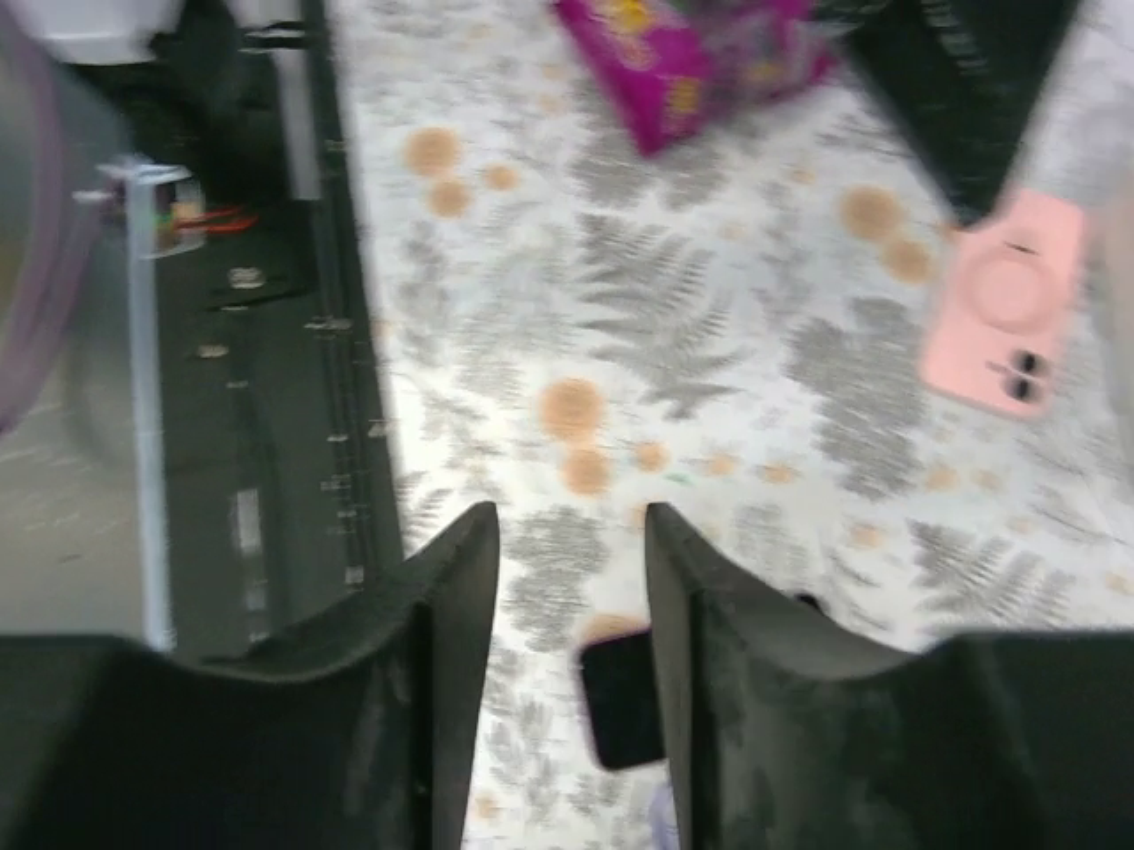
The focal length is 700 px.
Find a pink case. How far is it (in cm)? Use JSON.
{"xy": [994, 346], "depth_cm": 42.9}
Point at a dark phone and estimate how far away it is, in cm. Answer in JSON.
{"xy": [615, 668], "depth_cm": 38.8}
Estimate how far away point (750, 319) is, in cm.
44.4
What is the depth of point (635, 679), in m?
0.386
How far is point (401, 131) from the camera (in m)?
0.496
